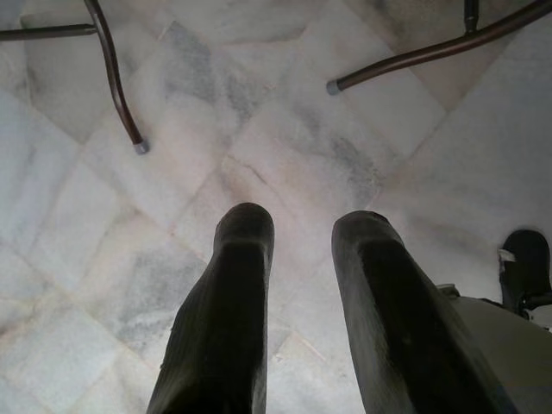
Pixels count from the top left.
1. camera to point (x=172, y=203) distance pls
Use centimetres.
around 71.1 cm
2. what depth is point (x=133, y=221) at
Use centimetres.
around 72.6 cm
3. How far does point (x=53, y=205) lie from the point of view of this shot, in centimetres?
around 76.4 cm
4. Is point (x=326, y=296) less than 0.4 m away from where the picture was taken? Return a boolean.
false
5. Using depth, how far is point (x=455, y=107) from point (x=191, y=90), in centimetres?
around 50.1 cm
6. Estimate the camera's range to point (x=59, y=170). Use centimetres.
around 76.3 cm
